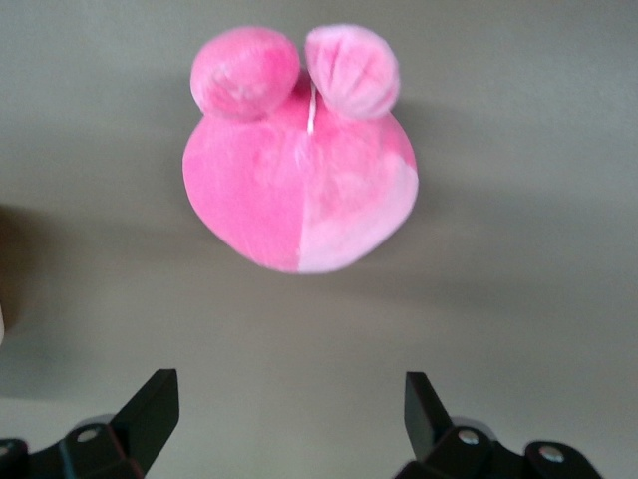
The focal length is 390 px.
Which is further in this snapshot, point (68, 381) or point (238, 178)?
point (68, 381)

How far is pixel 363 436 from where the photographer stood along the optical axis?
1.605 ft

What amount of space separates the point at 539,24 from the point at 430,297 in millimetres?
277

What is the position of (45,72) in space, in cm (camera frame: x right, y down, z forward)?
(-25.5, -15.6, 35.3)

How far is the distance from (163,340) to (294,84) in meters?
0.352

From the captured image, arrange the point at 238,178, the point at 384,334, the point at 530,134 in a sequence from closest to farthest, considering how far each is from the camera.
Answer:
1. the point at 238,178
2. the point at 530,134
3. the point at 384,334

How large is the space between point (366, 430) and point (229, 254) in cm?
28.3

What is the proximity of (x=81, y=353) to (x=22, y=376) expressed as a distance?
0.087 meters

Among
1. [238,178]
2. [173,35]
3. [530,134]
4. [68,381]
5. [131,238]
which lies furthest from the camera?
[68,381]

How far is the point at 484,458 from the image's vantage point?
97 mm

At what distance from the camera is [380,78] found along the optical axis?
18.9cm

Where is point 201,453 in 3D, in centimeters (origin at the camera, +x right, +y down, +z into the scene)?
(-15.8, 27.9, 50.3)

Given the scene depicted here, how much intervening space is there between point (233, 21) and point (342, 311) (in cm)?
30.5

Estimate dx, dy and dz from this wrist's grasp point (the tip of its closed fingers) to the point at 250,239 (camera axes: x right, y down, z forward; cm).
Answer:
(-4.0, -6.0, 11.3)

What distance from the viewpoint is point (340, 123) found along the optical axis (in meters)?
0.227

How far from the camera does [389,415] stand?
1.568 ft

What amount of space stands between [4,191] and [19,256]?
72 millimetres

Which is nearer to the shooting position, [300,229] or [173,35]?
[300,229]

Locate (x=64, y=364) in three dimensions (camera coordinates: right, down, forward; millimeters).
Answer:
(-310, 149, 461)

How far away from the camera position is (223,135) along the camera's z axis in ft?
0.815

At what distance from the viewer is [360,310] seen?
1.411ft

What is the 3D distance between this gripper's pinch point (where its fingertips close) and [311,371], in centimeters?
30.9

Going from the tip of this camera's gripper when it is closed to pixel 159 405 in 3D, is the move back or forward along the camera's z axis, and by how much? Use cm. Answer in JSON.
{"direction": "back", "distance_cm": 3.1}

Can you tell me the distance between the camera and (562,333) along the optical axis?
436 millimetres

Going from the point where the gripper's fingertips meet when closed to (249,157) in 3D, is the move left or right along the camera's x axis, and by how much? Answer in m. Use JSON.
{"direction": "left", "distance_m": 0.034}

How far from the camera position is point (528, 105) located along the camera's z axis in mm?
356

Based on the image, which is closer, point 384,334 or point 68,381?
point 384,334
